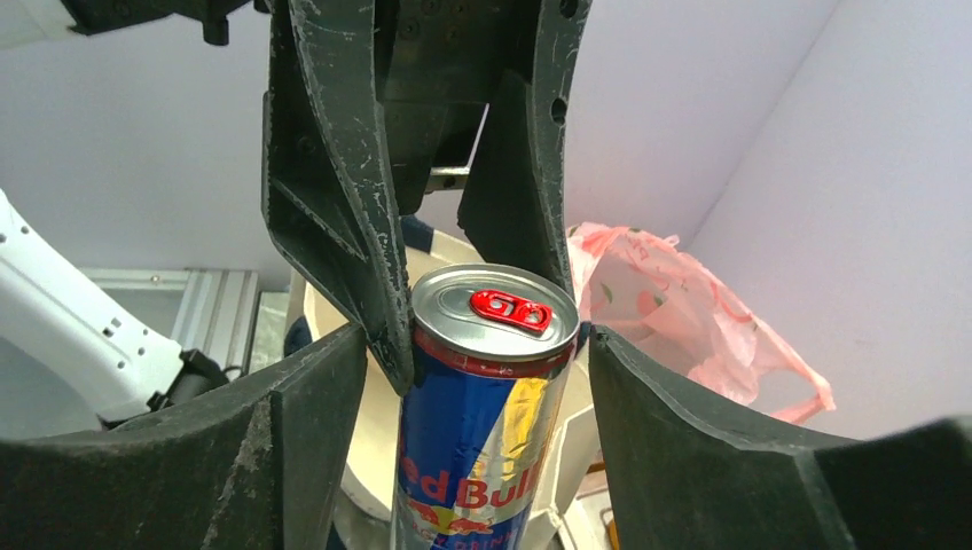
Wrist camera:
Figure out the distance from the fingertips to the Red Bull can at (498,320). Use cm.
1.2 centimeters.
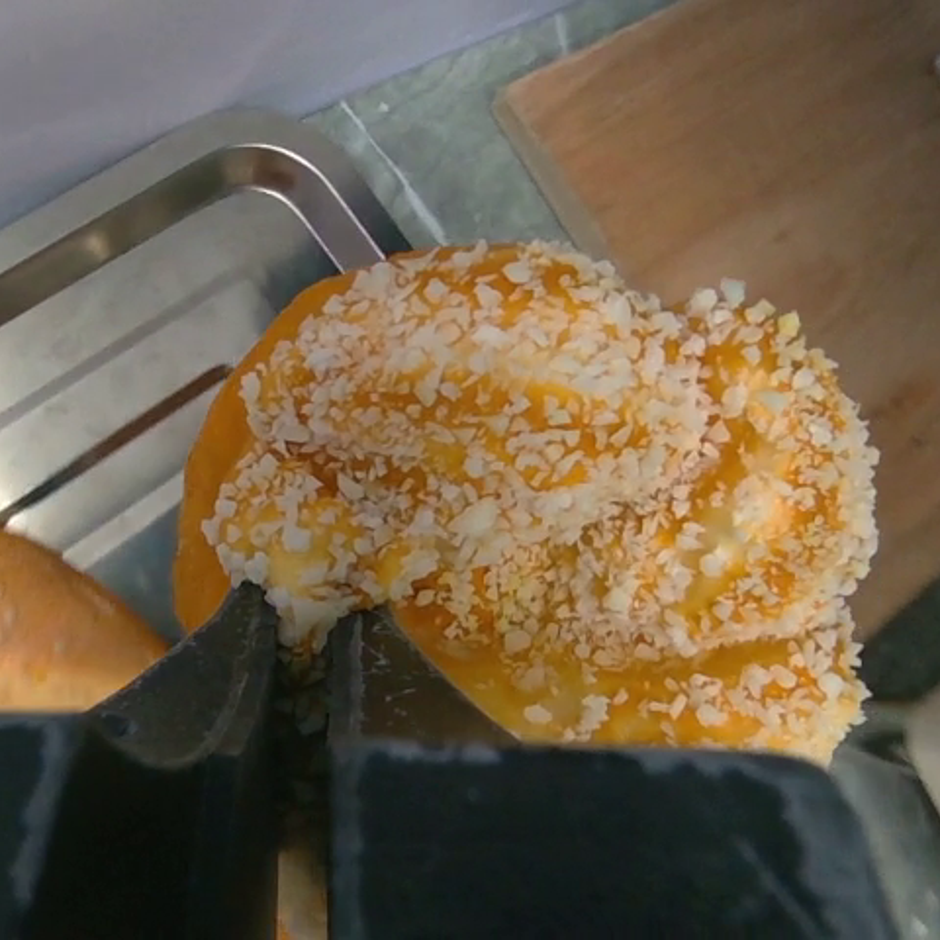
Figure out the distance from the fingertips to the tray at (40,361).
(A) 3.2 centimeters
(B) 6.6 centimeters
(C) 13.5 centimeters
(C) 13.5 centimeters
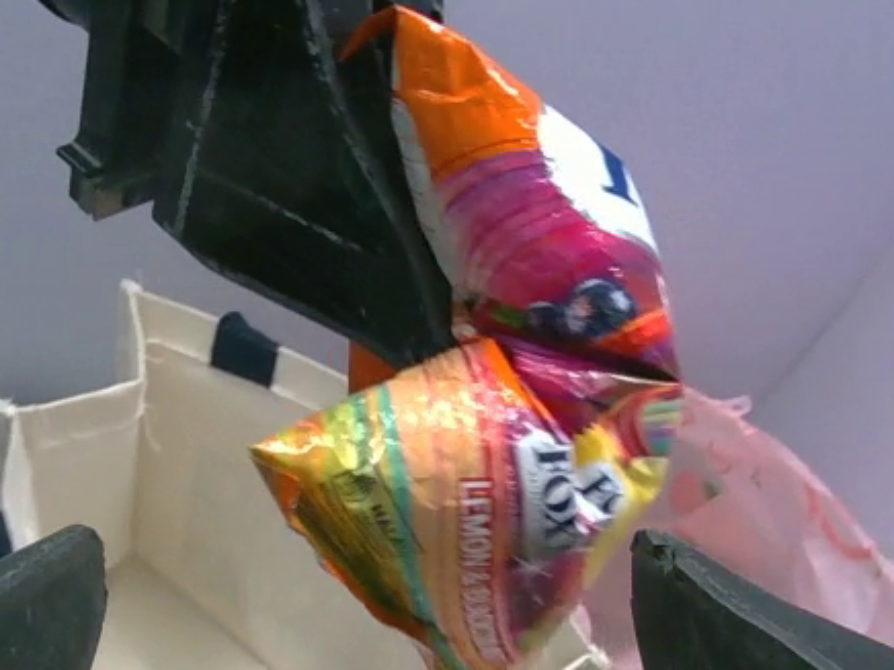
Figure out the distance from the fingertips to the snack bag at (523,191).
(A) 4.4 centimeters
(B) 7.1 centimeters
(B) 7.1 centimeters
